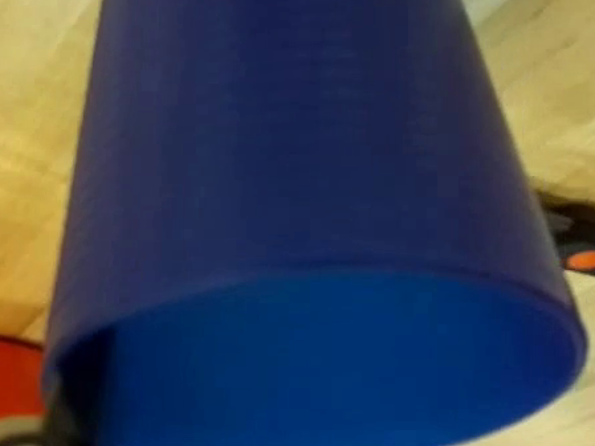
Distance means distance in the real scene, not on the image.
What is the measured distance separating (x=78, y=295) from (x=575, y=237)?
0.198 metres

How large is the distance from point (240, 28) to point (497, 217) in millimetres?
45

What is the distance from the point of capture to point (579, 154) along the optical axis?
271 millimetres

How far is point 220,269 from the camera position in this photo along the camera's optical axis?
11.3cm

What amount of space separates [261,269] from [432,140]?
0.032 m

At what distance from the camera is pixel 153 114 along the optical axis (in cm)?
13.5

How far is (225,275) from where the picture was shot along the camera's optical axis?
113 millimetres

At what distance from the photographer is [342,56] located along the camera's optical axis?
0.134m

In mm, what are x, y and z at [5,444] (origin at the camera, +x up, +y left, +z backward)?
(-26, 34, -111)

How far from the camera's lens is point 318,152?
0.123 metres

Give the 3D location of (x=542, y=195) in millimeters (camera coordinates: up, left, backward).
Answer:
(8, -70, -289)

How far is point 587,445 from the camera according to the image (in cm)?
51.1

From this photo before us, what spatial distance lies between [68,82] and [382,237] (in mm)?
135

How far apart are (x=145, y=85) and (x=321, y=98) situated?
0.092 ft

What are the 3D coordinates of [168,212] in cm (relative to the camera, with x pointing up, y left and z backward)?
(0.1, 1.6, -12.2)

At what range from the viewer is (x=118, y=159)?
13.5cm

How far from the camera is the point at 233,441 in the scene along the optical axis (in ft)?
0.557
